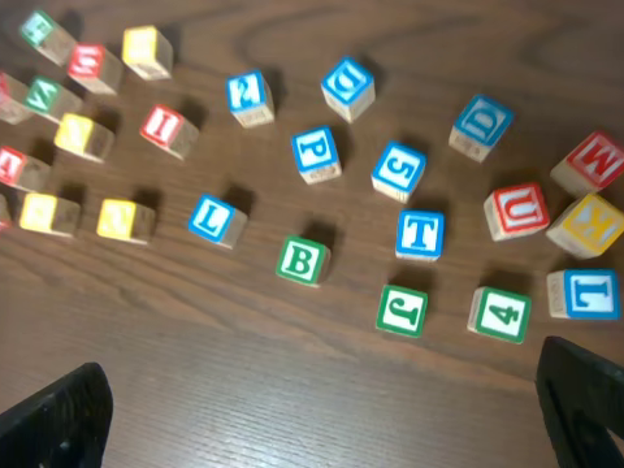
Assuming grippers parked at each side edge of the image and the closer one picks things up, will the left gripper pick up the yellow-faced cube at (126, 219)?
Answer: Yes
If a pointer landed on the block at (592, 222) when it was meant for the yellow-faced cube at (126, 219), which direction would correct it, left or right?
Answer: Left
In the camera's view, would moving the gripper a little to the left bring it sideways nearer to the block at (592, 222)?
Answer: No
